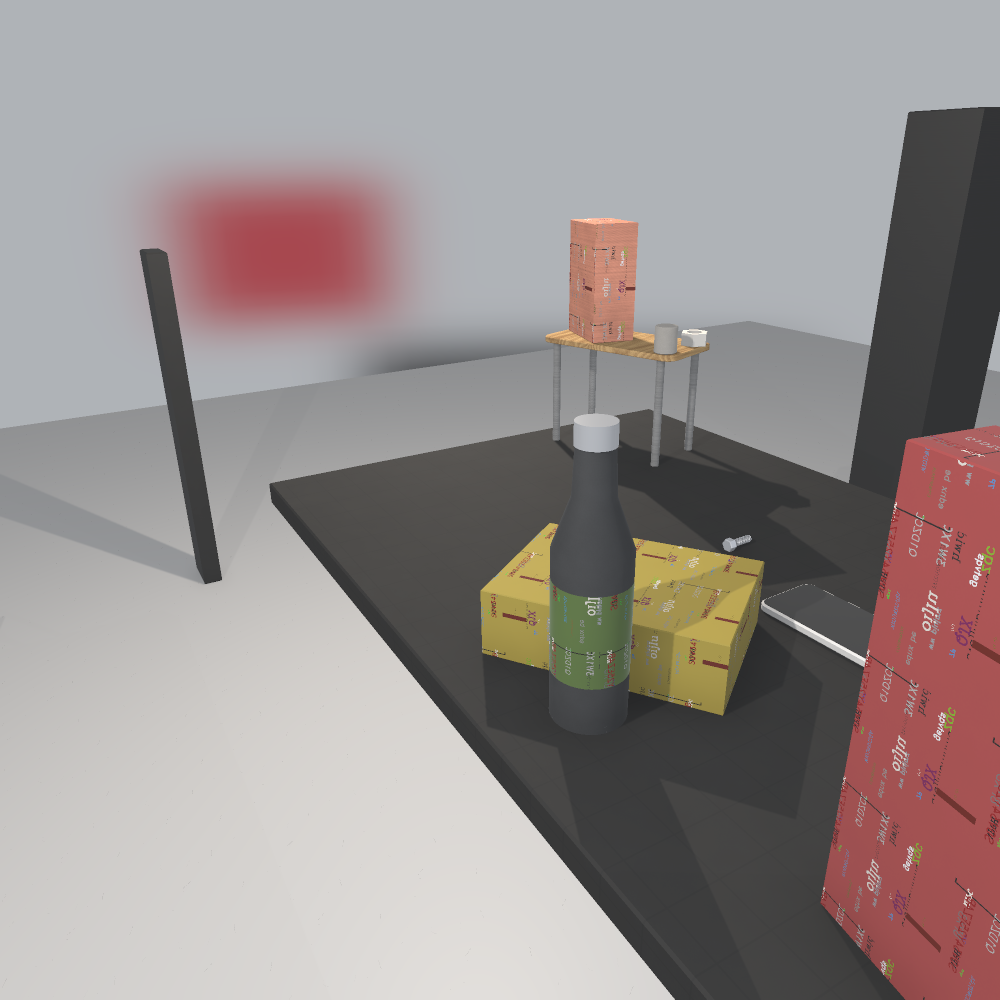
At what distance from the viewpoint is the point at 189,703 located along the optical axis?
2.035 m

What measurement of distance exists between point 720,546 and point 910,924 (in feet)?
1.677

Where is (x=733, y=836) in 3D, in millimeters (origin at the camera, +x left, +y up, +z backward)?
(-145, -209, -504)

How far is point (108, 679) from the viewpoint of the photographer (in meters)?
2.137

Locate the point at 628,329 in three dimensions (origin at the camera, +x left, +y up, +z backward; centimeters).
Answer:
(-17.7, 23.5, -112.0)

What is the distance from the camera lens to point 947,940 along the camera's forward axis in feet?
1.221

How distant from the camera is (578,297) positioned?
1.148 metres

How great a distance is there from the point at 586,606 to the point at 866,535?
0.489 meters

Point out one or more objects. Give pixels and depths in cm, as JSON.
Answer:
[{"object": "bottle", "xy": [591, 589], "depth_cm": 54.8}, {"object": "nut", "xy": [694, 338], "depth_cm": 107.8}]

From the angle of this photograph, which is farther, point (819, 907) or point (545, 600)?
point (545, 600)

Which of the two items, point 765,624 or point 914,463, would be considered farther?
point 765,624

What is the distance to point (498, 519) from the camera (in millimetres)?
954

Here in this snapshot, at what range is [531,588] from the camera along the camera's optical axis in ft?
2.205

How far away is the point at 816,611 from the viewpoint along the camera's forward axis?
28.91 inches

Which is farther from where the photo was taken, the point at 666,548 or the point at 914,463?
the point at 666,548

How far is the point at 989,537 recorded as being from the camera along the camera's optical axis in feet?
1.050

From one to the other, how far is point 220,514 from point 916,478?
3.055m

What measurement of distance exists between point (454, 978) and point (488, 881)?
20.2 cm
